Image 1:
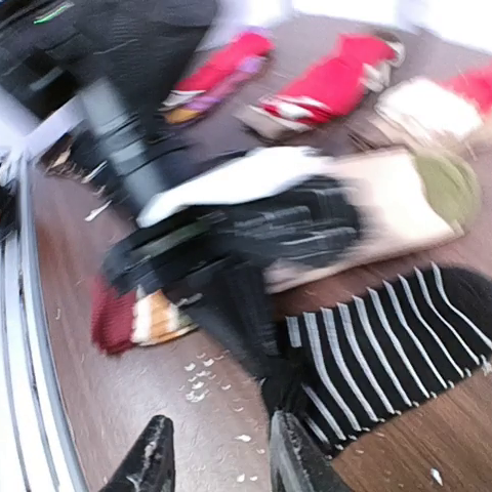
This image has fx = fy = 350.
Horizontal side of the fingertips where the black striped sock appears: right
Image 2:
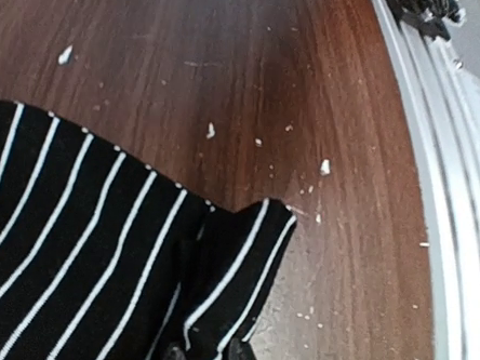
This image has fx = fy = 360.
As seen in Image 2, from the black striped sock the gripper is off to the right.
